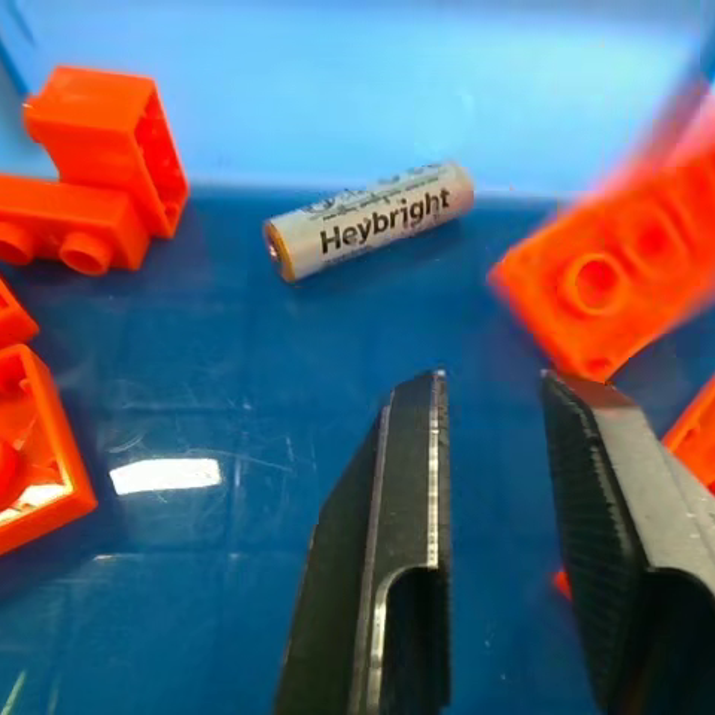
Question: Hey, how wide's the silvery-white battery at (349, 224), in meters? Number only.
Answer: 0.014

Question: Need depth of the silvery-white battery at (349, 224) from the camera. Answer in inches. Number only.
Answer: 5.7

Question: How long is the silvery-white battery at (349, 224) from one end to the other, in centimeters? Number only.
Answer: 5.5

